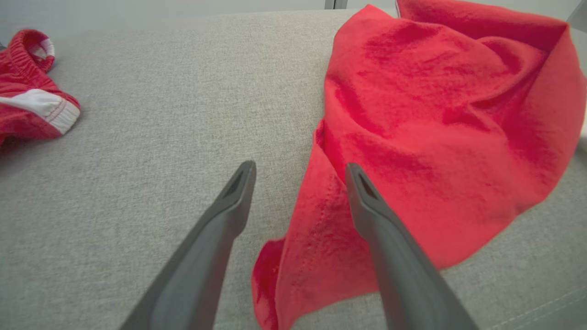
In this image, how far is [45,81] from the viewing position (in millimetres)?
208

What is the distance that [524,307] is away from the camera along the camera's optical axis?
127 millimetres

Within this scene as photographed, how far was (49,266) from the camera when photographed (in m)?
0.117

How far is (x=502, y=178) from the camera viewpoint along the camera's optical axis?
0.483 ft

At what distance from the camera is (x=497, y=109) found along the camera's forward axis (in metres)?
0.174

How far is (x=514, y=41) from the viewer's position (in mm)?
174

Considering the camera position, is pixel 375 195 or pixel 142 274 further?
pixel 142 274

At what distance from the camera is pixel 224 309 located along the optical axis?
0.114m

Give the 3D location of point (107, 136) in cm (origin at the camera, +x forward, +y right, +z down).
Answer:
(17.0, -14.3, -1.8)

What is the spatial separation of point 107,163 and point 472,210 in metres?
0.249

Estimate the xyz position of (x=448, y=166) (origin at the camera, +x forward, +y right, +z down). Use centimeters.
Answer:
(14.8, 10.4, 0.5)

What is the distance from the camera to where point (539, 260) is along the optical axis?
13.8 centimetres

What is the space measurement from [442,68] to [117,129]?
0.880 ft

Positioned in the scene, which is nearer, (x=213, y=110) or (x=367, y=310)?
(x=367, y=310)

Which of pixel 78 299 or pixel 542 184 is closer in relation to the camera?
pixel 78 299

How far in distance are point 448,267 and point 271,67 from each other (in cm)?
22.1

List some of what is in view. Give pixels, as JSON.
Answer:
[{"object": "red hem", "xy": [312, 238]}]
